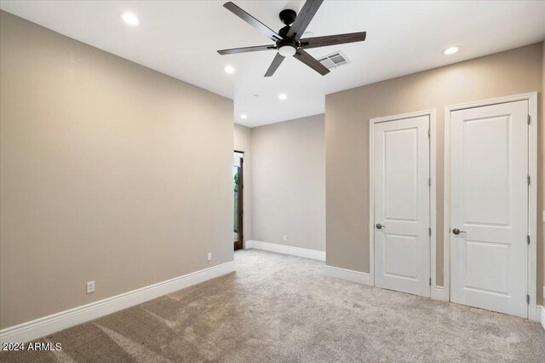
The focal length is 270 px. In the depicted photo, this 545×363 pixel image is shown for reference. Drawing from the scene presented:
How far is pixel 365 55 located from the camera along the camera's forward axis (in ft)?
10.3

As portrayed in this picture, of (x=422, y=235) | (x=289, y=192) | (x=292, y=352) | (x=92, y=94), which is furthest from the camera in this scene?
(x=289, y=192)

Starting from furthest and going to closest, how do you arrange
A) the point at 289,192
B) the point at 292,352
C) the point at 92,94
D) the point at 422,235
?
the point at 289,192, the point at 422,235, the point at 92,94, the point at 292,352

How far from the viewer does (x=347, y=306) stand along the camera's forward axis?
3.22 metres

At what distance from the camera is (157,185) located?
356cm

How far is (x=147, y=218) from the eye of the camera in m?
3.44

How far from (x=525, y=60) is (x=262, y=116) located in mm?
4112

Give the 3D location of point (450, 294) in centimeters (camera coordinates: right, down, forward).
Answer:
(223, 141, 331)

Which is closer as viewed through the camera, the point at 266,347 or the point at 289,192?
the point at 266,347

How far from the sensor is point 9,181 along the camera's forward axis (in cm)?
240

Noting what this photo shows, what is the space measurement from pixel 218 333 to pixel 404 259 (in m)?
2.60

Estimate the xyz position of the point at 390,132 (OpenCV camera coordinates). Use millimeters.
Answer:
(1679, -697, 3775)

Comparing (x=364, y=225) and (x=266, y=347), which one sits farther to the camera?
(x=364, y=225)

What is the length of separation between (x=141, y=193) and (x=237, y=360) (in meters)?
2.26

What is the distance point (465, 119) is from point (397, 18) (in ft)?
5.28

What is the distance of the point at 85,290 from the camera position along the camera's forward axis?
9.40 ft

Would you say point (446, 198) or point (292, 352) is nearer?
point (292, 352)

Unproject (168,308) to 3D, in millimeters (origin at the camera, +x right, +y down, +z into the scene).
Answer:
(-1243, 1518, 3162)

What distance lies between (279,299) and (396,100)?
315cm

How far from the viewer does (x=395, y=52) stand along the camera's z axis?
3059 mm

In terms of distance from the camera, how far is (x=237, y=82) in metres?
3.90

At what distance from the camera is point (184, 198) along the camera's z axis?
3893 millimetres

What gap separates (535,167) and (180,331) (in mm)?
4102
